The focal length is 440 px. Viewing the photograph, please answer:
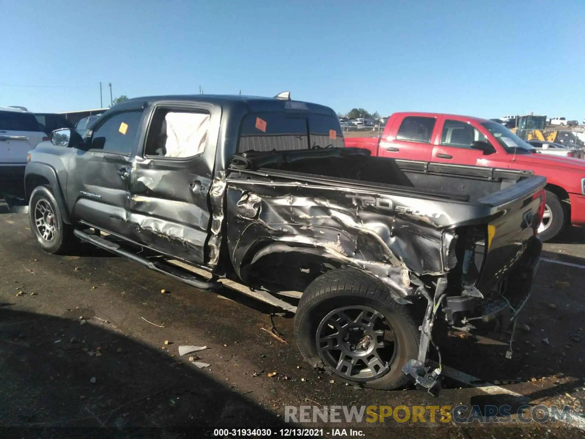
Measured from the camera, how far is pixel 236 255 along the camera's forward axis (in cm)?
359

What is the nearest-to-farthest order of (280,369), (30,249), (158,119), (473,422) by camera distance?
(473,422), (280,369), (158,119), (30,249)

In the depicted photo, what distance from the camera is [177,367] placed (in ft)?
11.0

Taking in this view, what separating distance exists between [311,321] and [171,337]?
1.38 meters

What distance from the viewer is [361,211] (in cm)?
286

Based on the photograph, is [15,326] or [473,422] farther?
[15,326]

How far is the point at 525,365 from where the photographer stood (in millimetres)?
3518

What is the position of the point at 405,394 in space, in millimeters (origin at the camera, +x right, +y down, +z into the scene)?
(803, 1247, 3109)

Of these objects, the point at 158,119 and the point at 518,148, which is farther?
the point at 518,148

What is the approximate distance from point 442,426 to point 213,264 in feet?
6.99

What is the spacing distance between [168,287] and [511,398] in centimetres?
348

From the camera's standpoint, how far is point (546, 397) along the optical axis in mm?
3105

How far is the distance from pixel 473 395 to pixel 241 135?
8.91ft

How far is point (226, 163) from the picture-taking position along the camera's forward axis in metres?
3.63

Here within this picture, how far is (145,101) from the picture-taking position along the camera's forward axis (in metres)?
4.40

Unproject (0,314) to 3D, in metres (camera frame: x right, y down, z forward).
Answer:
(-2.75, 0.89, 4.10)

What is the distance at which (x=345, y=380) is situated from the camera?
3146 millimetres

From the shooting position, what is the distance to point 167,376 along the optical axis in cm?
324

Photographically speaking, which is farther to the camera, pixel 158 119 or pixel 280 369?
pixel 158 119

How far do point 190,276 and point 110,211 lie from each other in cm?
136

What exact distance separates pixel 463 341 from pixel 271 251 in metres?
1.95

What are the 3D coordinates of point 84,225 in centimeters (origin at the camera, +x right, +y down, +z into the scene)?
(-249, 7, 522)

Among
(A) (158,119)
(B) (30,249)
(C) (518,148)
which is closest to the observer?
(A) (158,119)
